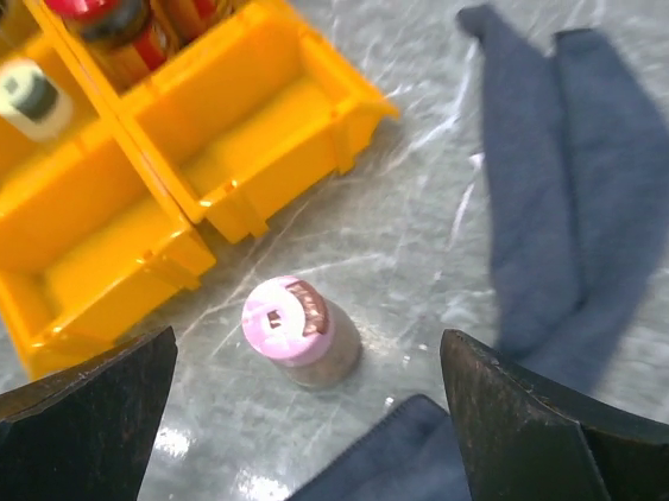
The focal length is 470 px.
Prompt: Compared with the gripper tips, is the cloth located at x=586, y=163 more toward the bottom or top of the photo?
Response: Top

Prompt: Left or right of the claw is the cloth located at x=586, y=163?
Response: right

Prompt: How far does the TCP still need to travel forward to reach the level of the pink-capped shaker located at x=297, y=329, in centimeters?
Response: 6.1

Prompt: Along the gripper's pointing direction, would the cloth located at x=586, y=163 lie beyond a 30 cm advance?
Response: No

